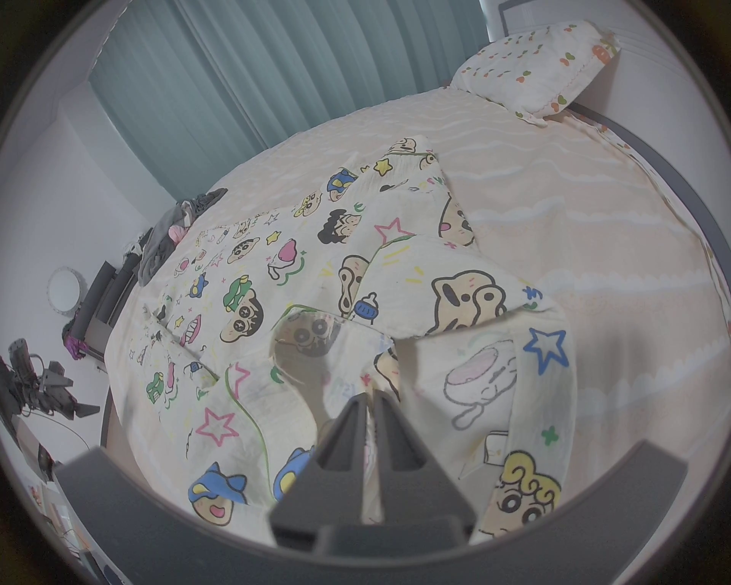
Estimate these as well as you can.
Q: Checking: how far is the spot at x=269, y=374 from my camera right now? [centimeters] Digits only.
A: 9.7
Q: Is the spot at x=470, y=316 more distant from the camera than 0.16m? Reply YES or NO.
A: NO
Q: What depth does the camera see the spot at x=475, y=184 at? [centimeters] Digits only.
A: 17.3
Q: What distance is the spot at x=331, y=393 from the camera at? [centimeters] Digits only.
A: 10.3
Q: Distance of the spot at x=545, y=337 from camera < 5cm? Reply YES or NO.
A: NO
